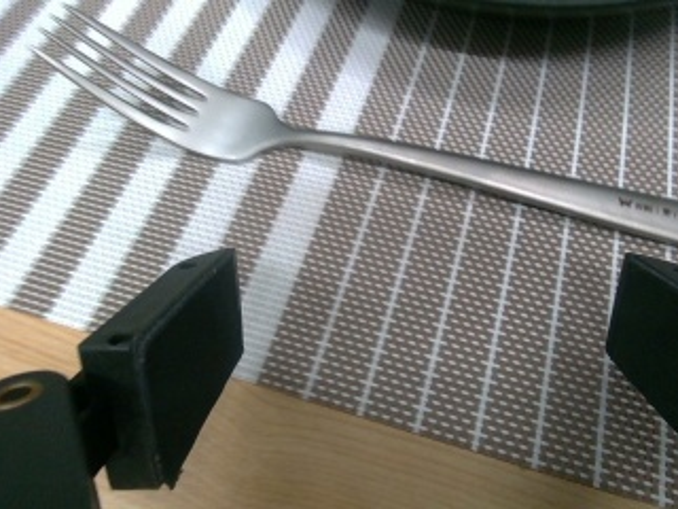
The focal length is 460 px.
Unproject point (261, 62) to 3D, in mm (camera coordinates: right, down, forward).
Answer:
(-25, -63, 154)

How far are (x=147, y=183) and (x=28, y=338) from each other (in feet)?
0.163

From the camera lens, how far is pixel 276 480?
9.9 cm

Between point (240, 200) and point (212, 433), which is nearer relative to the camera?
point (212, 433)

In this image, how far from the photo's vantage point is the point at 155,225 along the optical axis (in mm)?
131

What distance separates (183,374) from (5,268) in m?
0.088

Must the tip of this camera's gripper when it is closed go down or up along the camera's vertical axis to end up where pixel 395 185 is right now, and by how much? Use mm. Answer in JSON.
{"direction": "up", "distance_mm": 28}

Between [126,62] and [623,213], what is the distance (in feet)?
0.510

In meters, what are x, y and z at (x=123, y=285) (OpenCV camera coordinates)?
(-0.055, 0.008, 0.124)

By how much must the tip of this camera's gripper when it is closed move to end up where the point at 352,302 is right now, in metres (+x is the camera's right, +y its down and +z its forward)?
(-0.015, 0.003, 0.004)

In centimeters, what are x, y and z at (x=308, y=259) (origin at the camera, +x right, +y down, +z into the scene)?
(-0.8, 0.1, 12.1)

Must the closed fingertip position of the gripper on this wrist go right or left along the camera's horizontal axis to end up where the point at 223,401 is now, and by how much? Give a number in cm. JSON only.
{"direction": "left", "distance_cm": 4.5}

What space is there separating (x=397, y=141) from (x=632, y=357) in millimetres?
81

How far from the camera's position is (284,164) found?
13.5 centimetres

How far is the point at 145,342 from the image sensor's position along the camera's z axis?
2.51 inches

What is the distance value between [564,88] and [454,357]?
0.306 ft

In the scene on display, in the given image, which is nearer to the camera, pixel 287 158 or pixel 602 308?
pixel 602 308

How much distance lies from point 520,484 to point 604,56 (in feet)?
0.434

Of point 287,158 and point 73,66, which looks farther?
point 73,66

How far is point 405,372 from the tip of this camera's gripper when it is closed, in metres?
0.020

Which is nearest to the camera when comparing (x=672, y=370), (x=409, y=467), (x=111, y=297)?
(x=672, y=370)

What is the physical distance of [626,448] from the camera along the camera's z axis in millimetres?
93

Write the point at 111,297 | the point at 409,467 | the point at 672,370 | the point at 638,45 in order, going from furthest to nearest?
the point at 638,45 → the point at 111,297 → the point at 409,467 → the point at 672,370

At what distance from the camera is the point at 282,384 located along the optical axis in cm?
10.8

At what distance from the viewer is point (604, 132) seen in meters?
0.129

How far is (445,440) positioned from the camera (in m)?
0.099

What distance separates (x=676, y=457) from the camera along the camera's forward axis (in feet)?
0.301
